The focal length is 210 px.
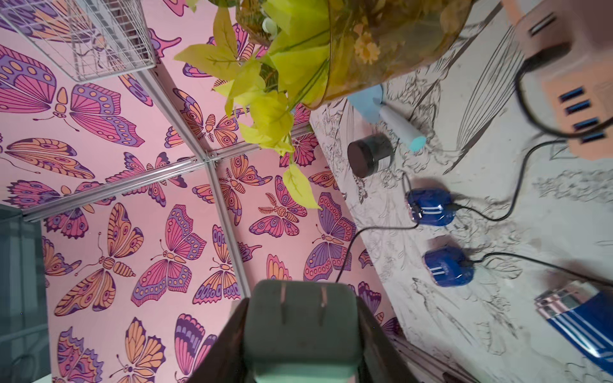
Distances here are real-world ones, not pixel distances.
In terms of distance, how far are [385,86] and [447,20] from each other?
149 mm

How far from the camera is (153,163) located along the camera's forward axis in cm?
71.8

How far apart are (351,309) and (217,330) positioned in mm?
735

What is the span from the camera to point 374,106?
0.40 meters

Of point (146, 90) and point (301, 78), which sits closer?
point (301, 78)

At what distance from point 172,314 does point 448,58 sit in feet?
2.82

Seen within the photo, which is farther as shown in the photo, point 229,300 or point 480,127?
point 229,300

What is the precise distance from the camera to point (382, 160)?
398mm

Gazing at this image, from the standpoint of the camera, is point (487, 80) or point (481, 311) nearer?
point (487, 80)

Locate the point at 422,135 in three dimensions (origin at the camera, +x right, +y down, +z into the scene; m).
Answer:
(0.172, -0.068, 0.304)

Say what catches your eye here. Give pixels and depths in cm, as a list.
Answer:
- mint adapter [300,335]: 7.3 cm

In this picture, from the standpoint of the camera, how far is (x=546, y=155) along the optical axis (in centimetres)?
20.1

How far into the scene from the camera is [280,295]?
0.264 feet

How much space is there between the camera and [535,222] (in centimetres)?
22.6

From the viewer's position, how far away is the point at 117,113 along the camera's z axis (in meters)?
0.51

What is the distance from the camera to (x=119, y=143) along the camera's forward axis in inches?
23.26

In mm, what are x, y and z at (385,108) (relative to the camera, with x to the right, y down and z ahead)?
(145, -126, 368)

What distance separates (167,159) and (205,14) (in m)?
0.48
